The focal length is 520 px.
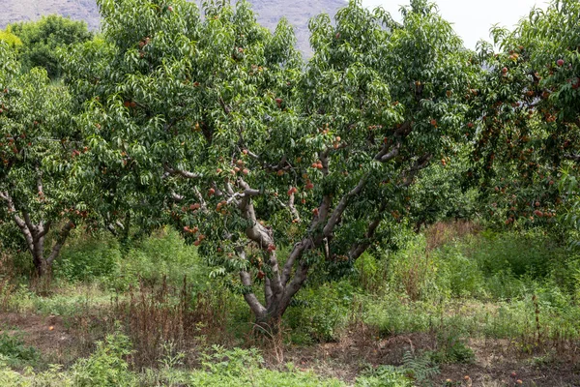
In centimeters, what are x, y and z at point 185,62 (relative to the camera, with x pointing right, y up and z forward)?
(-123, 153, 608)

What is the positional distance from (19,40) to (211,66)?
95.2 ft

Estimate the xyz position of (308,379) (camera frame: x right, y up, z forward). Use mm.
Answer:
(190, -1877, 5242)

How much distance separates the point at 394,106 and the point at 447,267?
6.32 meters

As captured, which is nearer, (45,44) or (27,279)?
(27,279)

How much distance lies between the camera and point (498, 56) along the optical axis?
6656mm

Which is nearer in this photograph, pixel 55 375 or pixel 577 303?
pixel 55 375

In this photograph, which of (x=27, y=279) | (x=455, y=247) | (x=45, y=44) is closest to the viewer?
(x=27, y=279)

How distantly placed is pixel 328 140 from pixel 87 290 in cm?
696

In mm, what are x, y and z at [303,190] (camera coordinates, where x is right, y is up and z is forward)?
(181, 47, 7211)

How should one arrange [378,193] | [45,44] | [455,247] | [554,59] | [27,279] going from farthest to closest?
1. [45,44]
2. [455,247]
3. [27,279]
4. [378,193]
5. [554,59]

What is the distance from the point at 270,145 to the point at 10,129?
5029 mm

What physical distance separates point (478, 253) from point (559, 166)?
6.69 metres

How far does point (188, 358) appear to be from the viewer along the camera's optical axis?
6.50m

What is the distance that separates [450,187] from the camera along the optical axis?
48.9 ft

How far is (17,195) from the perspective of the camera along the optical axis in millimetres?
10539

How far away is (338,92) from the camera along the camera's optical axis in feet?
20.5

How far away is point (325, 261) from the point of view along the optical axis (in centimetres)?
749

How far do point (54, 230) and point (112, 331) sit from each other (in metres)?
7.02

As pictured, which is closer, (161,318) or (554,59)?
(554,59)

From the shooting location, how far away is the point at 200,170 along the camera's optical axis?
6.31 meters

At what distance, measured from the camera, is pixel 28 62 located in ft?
92.9

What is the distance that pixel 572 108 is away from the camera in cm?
528
